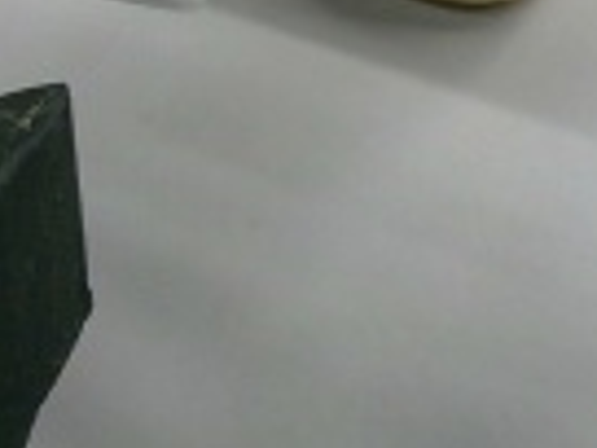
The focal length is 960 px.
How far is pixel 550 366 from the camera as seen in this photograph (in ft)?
0.57

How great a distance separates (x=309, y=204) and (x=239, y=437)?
0.184 feet

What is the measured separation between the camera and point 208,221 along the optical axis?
19.9 cm

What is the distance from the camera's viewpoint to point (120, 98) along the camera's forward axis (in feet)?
0.74

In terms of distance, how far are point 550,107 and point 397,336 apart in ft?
0.25

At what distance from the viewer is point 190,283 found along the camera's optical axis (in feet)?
0.62

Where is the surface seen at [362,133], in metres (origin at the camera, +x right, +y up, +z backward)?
(0.015, 0.021, -0.216)

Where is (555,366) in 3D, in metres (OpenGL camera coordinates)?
(0.047, -0.026, -0.174)

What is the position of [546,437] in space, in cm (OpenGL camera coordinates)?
(4.3, -3.6, -16.4)

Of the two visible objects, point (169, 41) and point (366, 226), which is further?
point (169, 41)

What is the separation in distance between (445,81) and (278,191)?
5.5 centimetres

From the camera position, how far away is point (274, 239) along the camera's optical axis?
0.20 metres

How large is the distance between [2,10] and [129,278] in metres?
0.10

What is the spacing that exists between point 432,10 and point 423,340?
0.350ft

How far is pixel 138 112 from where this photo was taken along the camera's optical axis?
0.22m

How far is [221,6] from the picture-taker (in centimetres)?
25.2

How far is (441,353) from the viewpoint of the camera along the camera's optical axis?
17.6 centimetres

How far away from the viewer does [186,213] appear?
0.20 meters

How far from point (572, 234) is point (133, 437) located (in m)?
0.10
